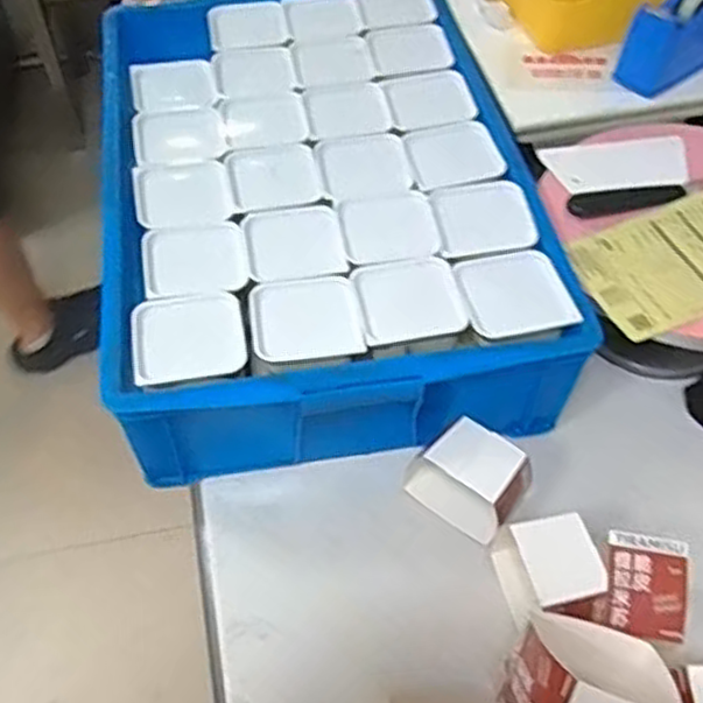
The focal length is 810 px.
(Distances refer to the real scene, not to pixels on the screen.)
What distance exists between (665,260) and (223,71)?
1.779ft

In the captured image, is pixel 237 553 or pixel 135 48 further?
pixel 135 48

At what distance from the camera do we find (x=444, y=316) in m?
0.723

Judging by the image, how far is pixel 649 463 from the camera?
2.685 ft

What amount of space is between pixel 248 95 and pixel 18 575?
45.99 inches

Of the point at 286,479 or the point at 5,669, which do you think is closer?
the point at 286,479

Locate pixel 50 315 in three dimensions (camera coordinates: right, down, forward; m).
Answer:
(-0.693, -0.083, 1.844)

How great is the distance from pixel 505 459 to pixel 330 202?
0.308m

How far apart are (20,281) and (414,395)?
4.026ft

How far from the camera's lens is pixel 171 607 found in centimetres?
149.3

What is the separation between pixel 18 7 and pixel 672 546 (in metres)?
2.216

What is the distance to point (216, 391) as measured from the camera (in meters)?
0.676

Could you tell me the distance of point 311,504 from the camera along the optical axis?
2.539 feet

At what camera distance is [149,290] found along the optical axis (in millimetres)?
734

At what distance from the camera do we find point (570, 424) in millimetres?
833

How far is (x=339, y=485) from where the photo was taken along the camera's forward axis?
78.2 centimetres

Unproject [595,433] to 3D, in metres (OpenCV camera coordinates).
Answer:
(0.247, 0.083, 0.831)

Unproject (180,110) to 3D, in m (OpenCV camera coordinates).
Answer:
(-0.194, -0.272, 0.915)

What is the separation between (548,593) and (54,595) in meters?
1.237

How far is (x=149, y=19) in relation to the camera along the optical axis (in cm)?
102.6

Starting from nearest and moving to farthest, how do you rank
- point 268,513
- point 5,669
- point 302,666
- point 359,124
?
1. point 302,666
2. point 268,513
3. point 359,124
4. point 5,669

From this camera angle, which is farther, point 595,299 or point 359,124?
point 359,124

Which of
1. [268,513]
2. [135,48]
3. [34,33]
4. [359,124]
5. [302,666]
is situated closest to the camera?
[302,666]
